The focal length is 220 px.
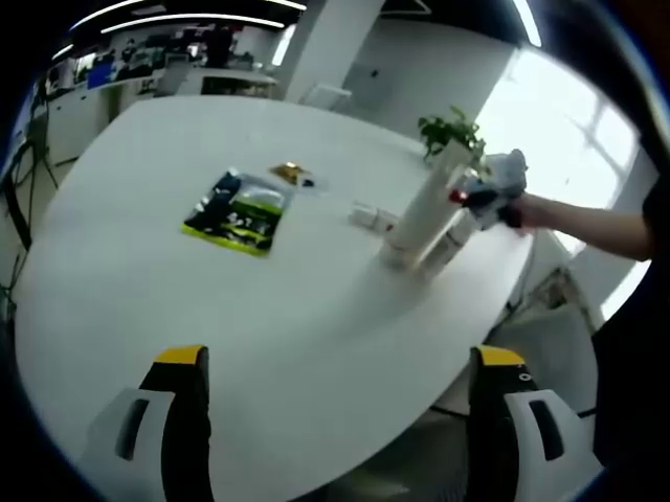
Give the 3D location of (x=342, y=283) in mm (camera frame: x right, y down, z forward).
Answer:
(3, 39, 258)

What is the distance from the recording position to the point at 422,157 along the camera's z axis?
1062mm

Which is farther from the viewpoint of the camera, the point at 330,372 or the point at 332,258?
the point at 332,258

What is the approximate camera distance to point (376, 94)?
2.646 meters

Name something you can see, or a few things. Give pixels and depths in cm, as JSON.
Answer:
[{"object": "gold packet", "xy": [291, 173], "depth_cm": 39.3}, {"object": "shorter white bottle", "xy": [448, 247], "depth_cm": 27.3}, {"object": "white table", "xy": [314, 314], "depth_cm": 21.6}, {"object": "potted plant", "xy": [450, 131], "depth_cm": 81.6}, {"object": "tall white bottle", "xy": [427, 204], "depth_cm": 24.3}]

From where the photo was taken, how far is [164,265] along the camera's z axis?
17.8 centimetres

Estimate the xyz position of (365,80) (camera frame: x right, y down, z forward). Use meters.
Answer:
(0.394, -2.602, 2.654)

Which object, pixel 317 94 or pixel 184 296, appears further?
pixel 317 94

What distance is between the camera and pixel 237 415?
0.121m

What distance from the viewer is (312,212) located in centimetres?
33.2

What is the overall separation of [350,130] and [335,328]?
0.862 metres

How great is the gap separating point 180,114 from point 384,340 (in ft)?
2.521

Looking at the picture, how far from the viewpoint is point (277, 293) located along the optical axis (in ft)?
0.708

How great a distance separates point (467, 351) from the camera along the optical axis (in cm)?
25.0

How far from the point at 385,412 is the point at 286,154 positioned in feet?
1.595

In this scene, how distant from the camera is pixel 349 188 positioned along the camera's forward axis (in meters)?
0.432

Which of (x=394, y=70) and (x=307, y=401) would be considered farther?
(x=394, y=70)

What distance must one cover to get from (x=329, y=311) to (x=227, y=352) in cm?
11.1
